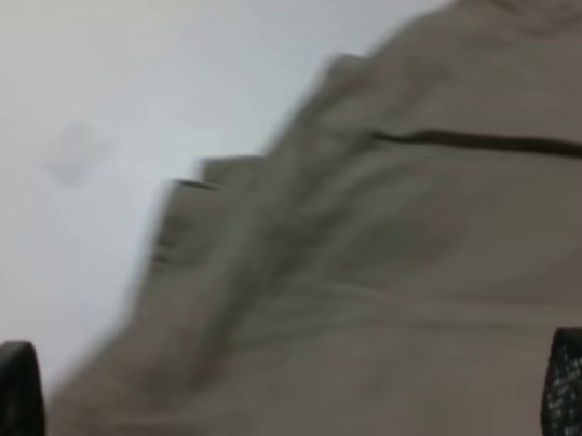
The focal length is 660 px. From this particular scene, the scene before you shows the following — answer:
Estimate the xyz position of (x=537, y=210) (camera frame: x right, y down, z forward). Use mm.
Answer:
(88, -3, 239)

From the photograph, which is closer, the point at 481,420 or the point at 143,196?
the point at 481,420

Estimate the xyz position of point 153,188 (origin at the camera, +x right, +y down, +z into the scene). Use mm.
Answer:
(-59, -13, 280)

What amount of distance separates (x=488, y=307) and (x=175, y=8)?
0.190 meters

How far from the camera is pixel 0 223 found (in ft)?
0.947

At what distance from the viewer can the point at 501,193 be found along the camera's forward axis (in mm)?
243

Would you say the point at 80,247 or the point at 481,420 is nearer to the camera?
the point at 481,420

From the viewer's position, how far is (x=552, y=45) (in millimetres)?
257

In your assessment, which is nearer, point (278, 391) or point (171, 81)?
point (278, 391)

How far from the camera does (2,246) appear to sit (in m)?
0.285

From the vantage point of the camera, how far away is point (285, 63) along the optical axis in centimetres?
28.3

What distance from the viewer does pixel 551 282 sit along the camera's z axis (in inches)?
9.11

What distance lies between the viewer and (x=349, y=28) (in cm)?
28.0

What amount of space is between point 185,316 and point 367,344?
72mm

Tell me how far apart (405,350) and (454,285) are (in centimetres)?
2.9

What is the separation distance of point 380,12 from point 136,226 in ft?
0.449

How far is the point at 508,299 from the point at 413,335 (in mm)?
35

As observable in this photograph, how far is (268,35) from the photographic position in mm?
289

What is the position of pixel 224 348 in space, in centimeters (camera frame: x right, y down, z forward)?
(-2.5, 4.9, 24.8)

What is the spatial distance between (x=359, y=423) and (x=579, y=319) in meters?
0.082

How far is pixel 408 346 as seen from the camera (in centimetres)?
23.1
